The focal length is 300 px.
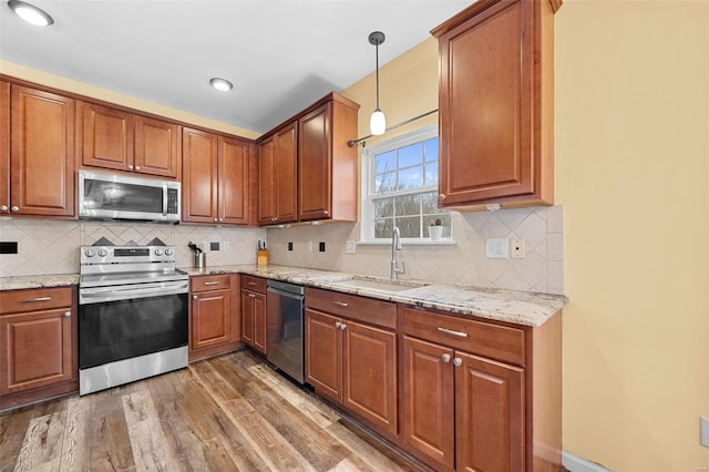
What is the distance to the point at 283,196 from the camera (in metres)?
3.18

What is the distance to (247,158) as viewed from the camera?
3613 mm

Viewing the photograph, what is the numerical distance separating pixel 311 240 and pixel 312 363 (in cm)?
143

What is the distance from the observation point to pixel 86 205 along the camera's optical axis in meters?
2.56

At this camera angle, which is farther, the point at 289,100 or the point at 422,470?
the point at 289,100

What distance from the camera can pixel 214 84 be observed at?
111 inches

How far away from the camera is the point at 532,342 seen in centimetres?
117

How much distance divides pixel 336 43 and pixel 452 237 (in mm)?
1671

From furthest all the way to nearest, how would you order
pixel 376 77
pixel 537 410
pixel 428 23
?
pixel 376 77 → pixel 428 23 → pixel 537 410

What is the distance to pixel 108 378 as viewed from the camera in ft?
7.79

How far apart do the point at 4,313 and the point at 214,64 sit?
2.36 meters

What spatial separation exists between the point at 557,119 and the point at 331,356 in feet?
6.44

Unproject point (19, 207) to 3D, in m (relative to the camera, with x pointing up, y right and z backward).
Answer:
(0.22, -2.58, -2.32)

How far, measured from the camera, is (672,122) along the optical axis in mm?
1302

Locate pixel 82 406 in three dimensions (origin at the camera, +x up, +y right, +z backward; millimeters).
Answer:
(-1219, -1950, -2160)

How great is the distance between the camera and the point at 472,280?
195cm

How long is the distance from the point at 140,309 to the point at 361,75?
279cm

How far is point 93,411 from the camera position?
209 centimetres

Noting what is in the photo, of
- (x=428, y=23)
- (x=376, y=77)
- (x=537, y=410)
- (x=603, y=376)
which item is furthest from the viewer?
(x=376, y=77)

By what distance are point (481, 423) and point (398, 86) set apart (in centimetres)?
232

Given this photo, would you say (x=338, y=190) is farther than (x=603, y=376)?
Yes

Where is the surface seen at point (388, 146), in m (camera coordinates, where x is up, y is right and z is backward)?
(0.76, 0.29, -2.57)

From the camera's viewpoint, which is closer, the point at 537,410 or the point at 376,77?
the point at 537,410
